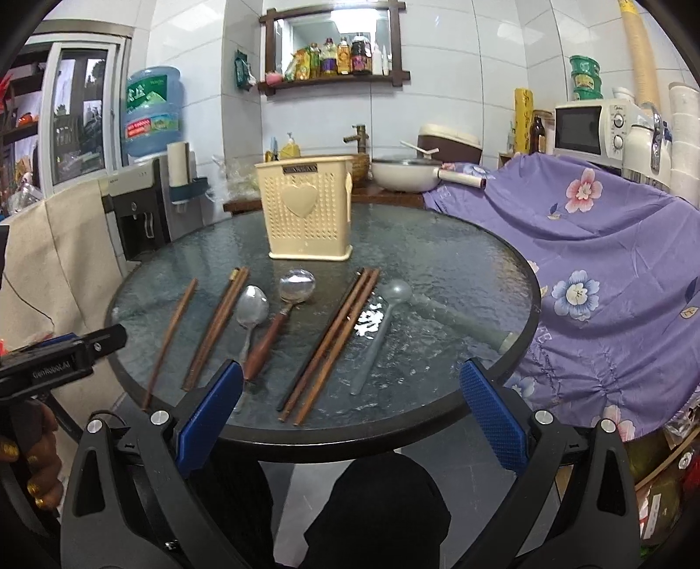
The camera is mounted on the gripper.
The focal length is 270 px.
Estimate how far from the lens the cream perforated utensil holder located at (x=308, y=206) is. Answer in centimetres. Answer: 38.3 cm
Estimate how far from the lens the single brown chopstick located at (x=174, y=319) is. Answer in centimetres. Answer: 27.4 cm
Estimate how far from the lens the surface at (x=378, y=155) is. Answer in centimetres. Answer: 127.5 cm
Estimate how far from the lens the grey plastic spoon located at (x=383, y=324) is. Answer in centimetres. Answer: 27.4 cm
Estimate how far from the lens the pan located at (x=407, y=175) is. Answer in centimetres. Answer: 89.6 cm
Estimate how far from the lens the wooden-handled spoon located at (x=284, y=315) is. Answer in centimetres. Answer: 27.9 cm
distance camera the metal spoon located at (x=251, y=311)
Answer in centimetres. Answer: 27.5 cm
